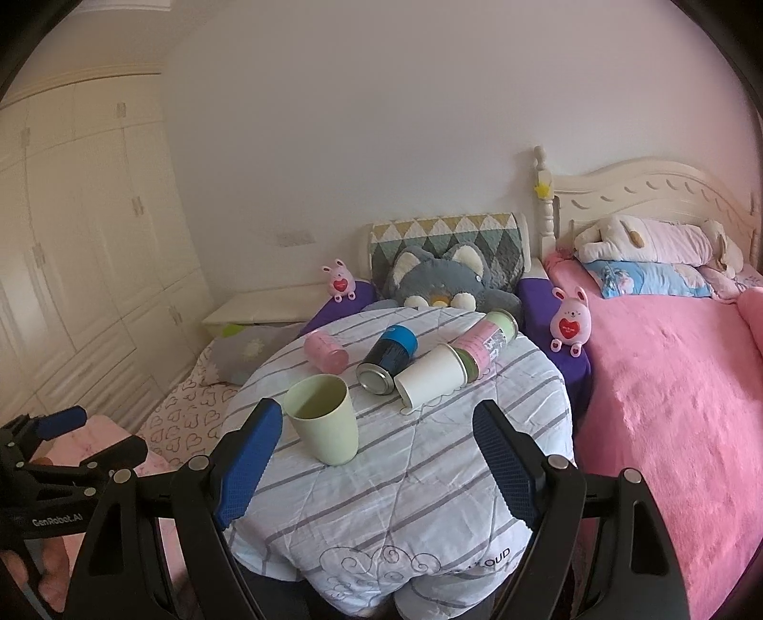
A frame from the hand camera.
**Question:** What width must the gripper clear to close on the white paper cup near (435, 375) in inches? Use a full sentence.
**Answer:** To grasp the white paper cup near (435, 375), the gripper must open about 2.4 inches.

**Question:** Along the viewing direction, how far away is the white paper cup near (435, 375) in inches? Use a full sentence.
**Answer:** The white paper cup near (435, 375) lies at roughly 15.7 inches from the camera.

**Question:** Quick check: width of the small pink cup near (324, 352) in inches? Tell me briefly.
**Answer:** The small pink cup near (324, 352) is roughly 2.4 inches across.

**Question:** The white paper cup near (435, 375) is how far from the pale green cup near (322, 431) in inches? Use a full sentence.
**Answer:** The pale green cup near (322, 431) and the white paper cup near (435, 375) sit about 6.9 inches from each other.

